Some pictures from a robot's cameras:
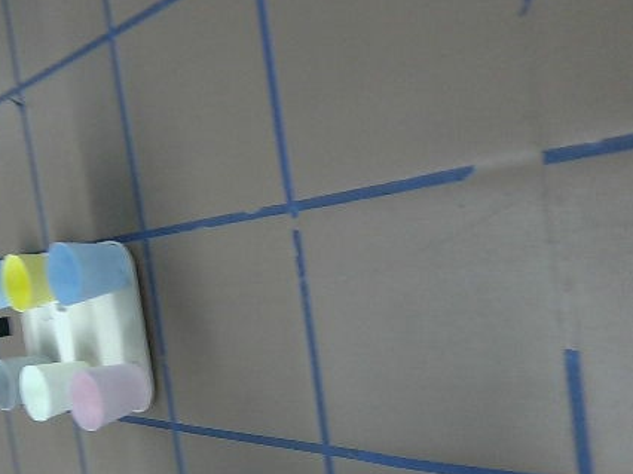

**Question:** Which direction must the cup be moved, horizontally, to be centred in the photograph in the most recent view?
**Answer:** Right.

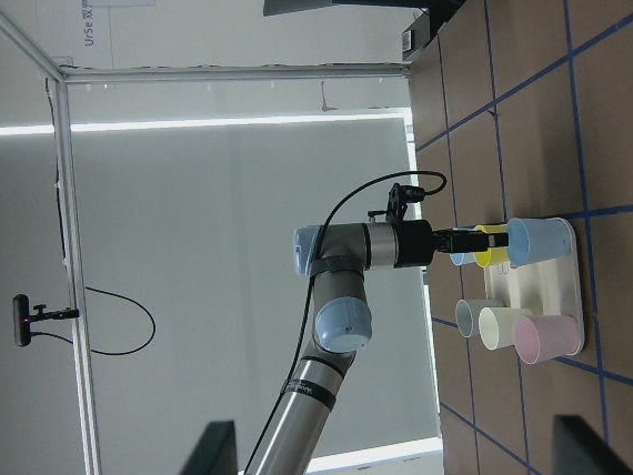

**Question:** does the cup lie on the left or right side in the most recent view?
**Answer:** Right.

